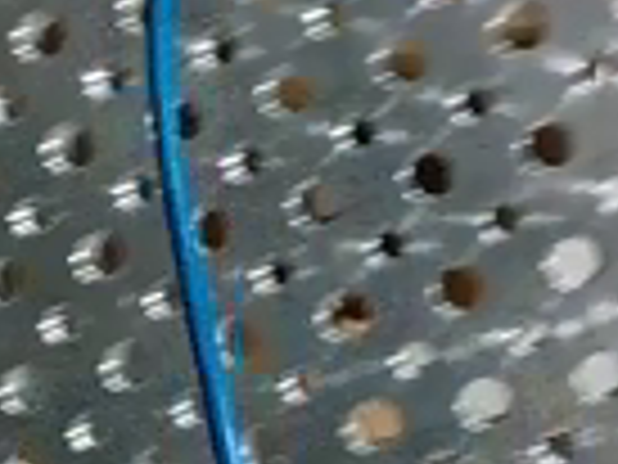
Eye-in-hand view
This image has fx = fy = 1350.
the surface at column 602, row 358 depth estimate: 0.23 m.
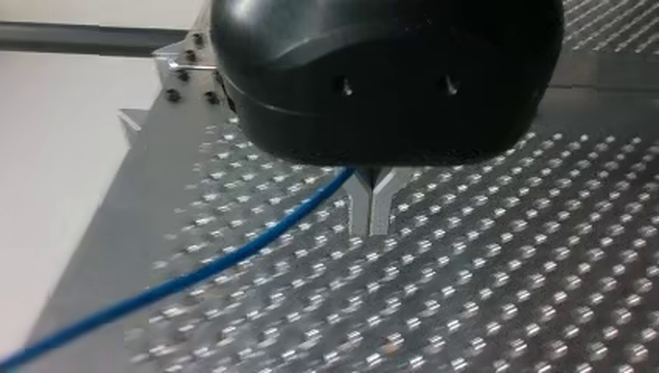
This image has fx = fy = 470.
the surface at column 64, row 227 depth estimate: 0.27 m.
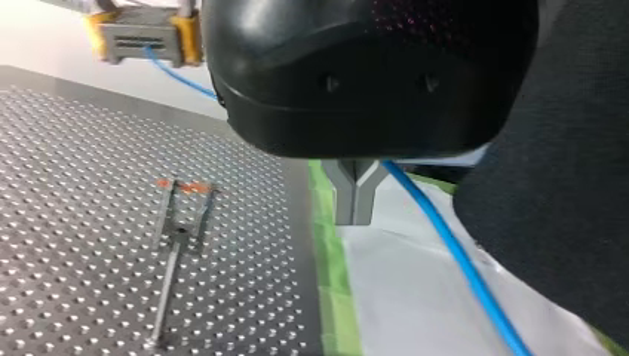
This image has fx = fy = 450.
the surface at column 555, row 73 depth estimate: 0.67 m.
